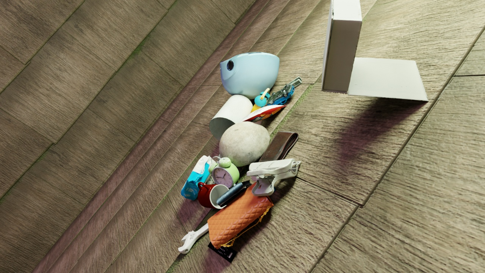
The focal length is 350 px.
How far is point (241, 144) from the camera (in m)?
1.083
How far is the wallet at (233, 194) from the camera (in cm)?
95.5
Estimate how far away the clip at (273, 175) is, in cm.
87.7
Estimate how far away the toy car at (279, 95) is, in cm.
122.2
